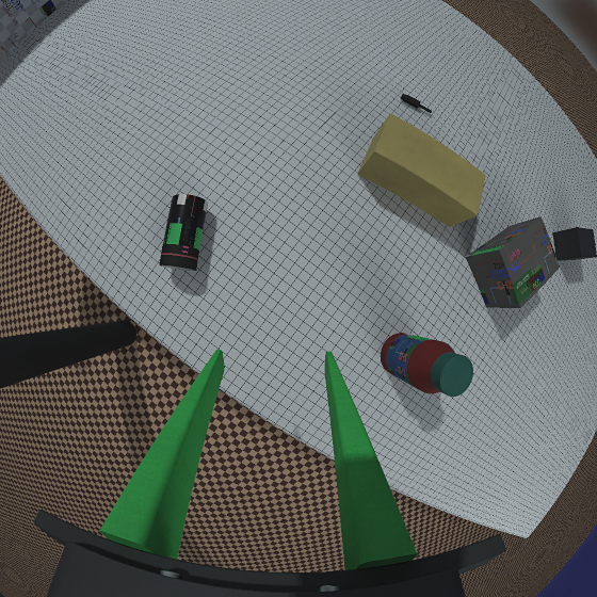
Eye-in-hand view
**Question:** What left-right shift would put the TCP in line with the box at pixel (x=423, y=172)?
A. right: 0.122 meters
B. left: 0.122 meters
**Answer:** A

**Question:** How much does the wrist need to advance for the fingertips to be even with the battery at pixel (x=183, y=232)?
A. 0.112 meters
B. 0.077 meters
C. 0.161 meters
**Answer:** A

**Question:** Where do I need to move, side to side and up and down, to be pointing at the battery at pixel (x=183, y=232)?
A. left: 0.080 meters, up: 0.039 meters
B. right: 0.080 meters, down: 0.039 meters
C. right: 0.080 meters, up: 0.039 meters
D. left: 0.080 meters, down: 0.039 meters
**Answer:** A

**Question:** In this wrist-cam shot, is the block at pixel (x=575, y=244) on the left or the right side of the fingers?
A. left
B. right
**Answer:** B

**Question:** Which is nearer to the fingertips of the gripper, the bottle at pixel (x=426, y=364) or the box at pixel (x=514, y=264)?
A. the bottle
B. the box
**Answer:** A

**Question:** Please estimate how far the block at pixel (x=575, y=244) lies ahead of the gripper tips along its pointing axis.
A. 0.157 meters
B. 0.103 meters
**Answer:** A

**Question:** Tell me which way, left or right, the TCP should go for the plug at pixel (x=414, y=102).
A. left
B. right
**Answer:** B

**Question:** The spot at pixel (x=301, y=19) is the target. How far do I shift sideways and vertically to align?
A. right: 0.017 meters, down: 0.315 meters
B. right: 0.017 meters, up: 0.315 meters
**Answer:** B

